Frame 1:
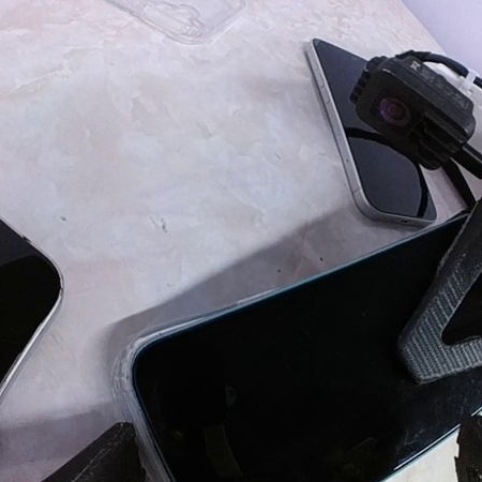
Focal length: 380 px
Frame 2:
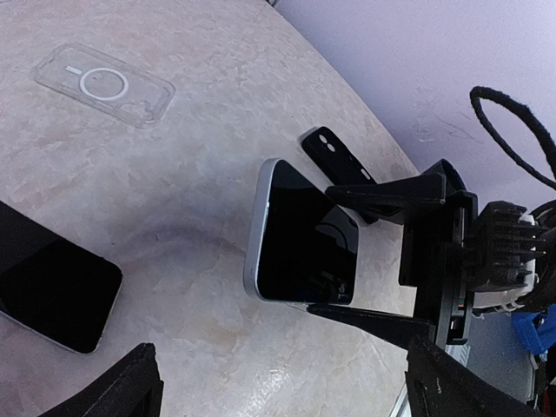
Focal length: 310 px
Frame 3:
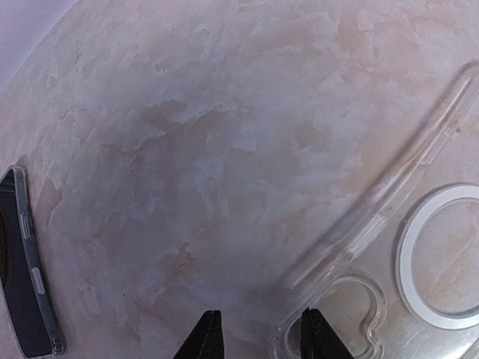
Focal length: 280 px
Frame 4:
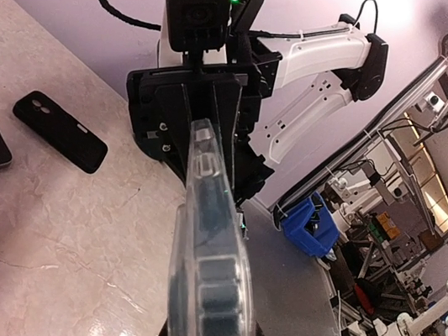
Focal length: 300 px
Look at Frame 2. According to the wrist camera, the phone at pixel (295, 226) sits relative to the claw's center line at 0.8 cm up.
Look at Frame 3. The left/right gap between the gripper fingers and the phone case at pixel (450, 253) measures 7.1 cm right.
